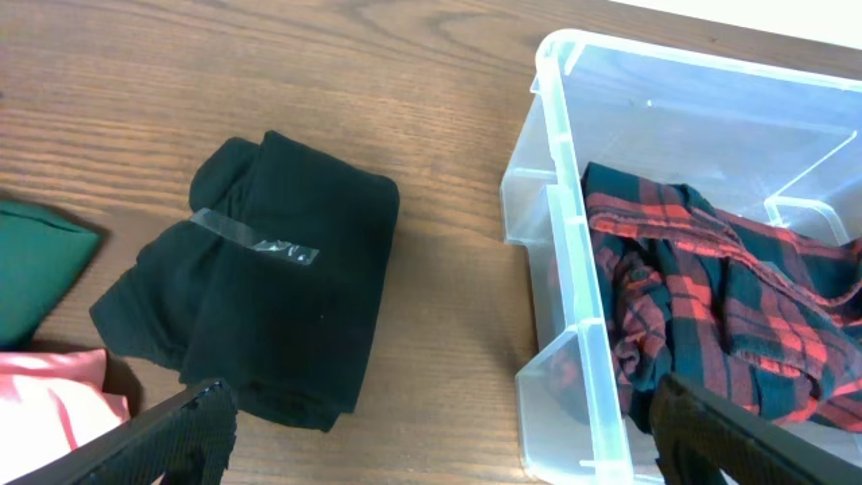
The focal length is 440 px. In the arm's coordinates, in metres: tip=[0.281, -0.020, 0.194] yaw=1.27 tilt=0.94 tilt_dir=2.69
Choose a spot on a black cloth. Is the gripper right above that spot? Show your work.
Black cloth: at (252, 318)
Where the gripper would land: (364, 441)
Gap right in the image ≈ -0.071 m
Gap up in the image ≈ 0.060 m
Image right, in the arm's axes = (cos(yaw), sin(yaw)) = (cos(1.27), sin(1.27)) = (0.296, 0.955)
Image up, in the arm's axes = (-sin(yaw), cos(yaw)) = (-0.955, 0.296)
Move = gap right · image right + gap up · image up = -0.071 · (0.296, 0.955) + 0.060 · (-0.955, 0.296) = (-0.078, -0.050) m
New position = tip + move = (0.281, -0.020) + (-0.078, -0.050) = (0.203, -0.070) m
Length of the move = √((-0.078)² + (-0.050)²) = 0.093 m
Lined up (within 0.02 m)? 0.093 ≥ 0.02, so no
